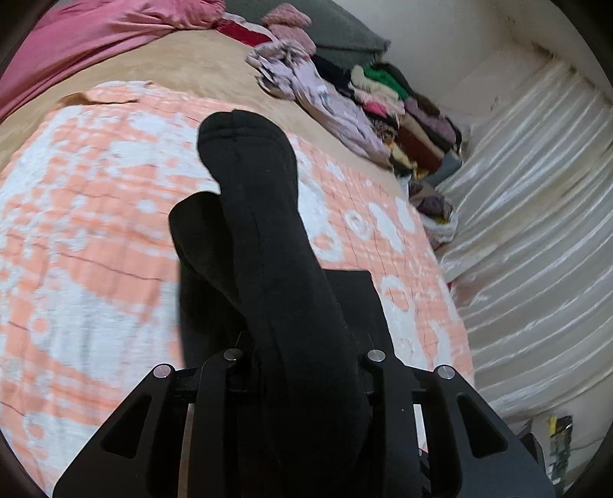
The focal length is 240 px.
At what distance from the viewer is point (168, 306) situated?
0.566 feet

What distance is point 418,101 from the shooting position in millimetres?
1366

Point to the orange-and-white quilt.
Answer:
(96, 230)

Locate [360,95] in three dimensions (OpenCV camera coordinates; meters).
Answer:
(0.382, -1.077, 1.323)

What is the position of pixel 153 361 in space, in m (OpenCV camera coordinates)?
(-0.118, 0.086, 0.143)

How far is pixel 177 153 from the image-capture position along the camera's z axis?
0.264 meters

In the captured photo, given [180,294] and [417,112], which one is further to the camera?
[417,112]

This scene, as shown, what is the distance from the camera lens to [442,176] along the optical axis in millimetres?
1637

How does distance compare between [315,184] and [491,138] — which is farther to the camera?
[491,138]

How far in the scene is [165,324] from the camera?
164 millimetres

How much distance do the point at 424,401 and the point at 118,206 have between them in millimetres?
276

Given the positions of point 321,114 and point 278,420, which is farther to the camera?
point 321,114

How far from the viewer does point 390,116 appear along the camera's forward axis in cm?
132.8

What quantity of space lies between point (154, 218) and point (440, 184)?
6.720 feet

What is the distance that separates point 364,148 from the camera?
0.712 metres

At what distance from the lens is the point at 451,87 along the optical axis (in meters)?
1.642

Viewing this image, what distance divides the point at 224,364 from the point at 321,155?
52.8 centimetres

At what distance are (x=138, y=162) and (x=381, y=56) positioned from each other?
212.6cm
